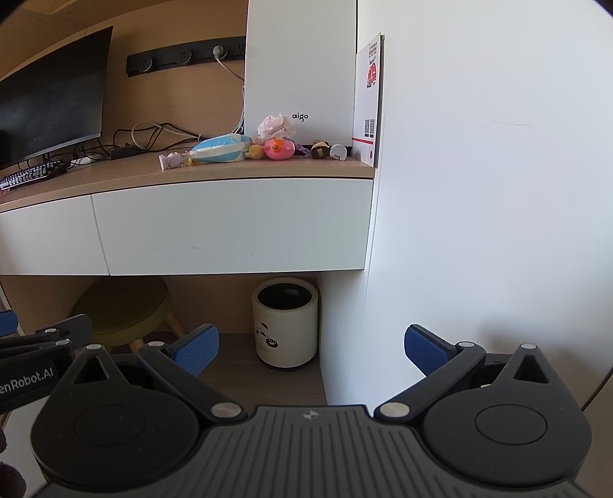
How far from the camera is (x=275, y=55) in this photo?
1.453 ft

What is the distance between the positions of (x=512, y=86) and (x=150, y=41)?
109.0 centimetres

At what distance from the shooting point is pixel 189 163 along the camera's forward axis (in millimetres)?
442

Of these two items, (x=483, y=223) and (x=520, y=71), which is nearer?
(x=520, y=71)

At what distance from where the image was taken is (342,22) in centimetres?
42.0

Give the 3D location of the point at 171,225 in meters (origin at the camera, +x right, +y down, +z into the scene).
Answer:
(-0.228, -0.048, 0.425)

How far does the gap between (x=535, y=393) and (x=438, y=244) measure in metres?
0.23

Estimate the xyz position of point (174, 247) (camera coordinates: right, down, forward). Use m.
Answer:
(-0.232, -0.013, 0.443)

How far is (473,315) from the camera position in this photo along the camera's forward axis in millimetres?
204

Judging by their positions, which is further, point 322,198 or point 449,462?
point 322,198

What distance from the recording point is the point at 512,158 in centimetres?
14.7

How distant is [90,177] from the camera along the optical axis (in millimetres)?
434

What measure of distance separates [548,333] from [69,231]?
0.67m

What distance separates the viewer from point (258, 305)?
0.98 metres

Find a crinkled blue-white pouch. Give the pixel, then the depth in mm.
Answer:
[223,149], 418 mm

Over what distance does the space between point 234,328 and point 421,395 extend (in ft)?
4.19

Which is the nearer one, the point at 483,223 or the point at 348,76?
the point at 483,223

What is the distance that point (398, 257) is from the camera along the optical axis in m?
0.36
